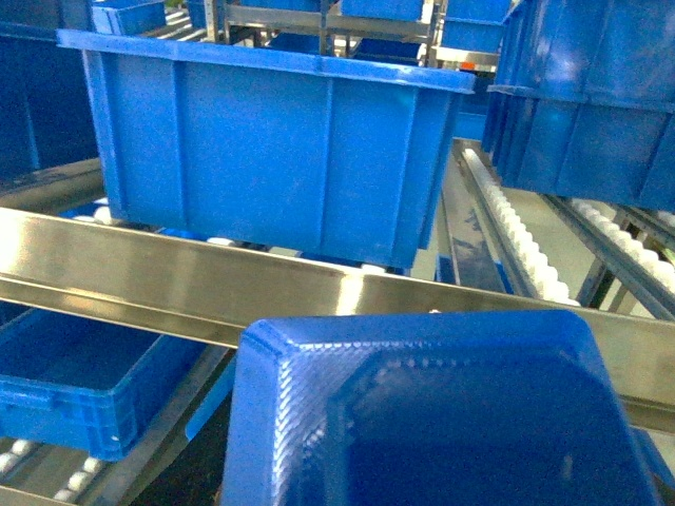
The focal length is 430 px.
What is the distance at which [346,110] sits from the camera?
33.8 cm

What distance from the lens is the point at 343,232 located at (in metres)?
0.384

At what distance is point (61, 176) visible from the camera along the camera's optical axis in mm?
483

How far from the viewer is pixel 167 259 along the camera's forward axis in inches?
13.93

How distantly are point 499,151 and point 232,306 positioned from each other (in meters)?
0.627

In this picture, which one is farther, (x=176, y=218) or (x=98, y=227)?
(x=176, y=218)

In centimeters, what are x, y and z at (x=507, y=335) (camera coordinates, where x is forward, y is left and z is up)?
(7.3, -2.8, -1.3)

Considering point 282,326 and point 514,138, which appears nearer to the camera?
point 282,326

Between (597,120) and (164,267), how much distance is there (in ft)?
2.276

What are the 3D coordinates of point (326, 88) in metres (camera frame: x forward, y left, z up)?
(0.333, 0.015, 0.137)

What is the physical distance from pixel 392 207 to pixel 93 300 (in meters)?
0.275

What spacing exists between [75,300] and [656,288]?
0.578 metres

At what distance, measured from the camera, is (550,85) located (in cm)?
69.0

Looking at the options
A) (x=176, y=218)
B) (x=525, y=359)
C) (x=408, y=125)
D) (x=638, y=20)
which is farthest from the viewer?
(x=638, y=20)

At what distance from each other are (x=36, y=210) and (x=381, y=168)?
0.365 meters

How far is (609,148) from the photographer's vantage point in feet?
2.305

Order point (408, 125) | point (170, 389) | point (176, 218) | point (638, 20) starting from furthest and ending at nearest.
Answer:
point (170, 389) > point (638, 20) > point (176, 218) > point (408, 125)

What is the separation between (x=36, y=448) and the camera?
2.665 ft

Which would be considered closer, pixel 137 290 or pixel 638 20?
pixel 137 290

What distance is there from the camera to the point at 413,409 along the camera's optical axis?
0.218 feet

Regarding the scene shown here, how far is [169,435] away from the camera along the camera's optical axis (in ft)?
2.741

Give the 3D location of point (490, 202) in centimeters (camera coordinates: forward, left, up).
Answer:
(69.9, -23.7, 9.9)

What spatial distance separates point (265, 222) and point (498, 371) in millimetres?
343
